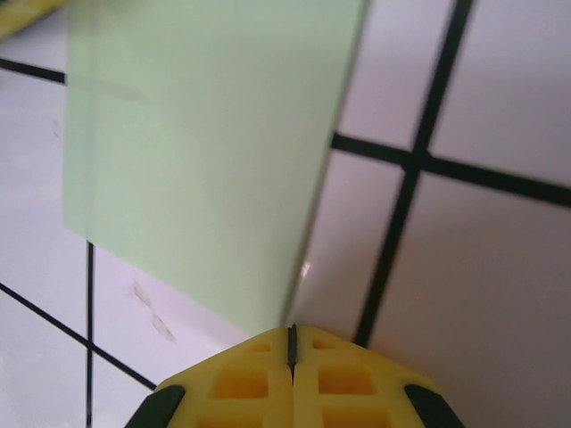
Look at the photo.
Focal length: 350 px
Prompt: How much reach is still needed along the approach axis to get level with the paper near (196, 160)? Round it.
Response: Roughly 3 cm.

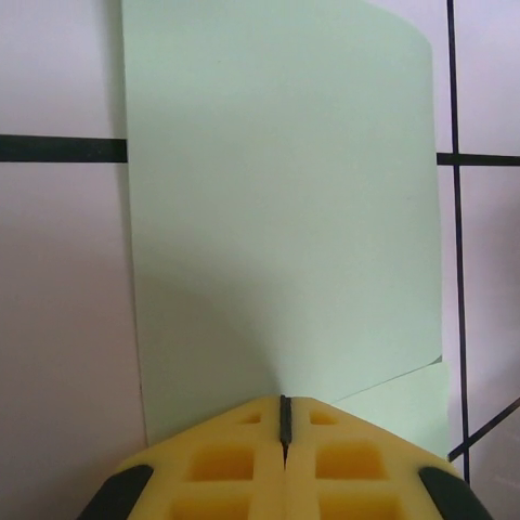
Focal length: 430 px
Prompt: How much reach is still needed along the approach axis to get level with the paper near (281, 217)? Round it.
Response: Roughly 2 cm.

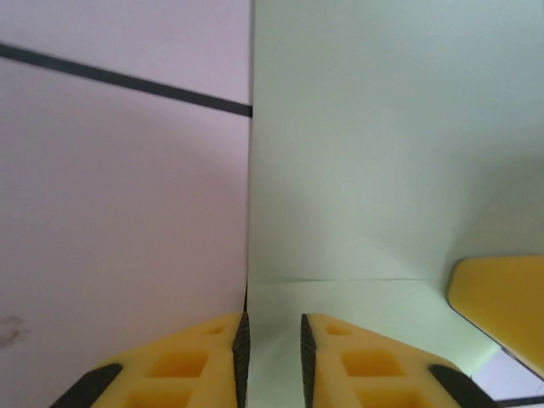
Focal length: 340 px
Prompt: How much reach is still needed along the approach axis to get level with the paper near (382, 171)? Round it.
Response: Roughly 5 cm.

